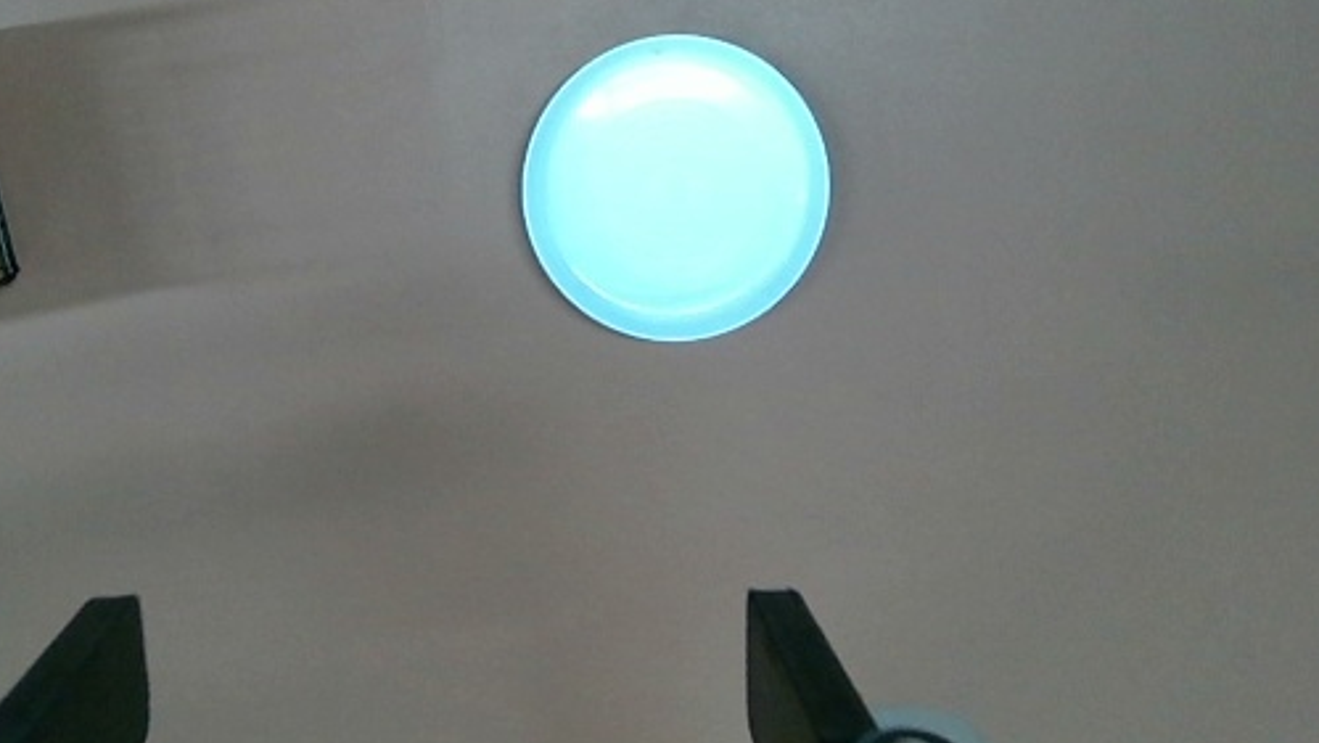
What's the actual width across the pale blue plate? [centimeters]
Around 18.5 centimetres
Report the depth value at the pale blue plate. [centimeters]
Around 62.9 centimetres
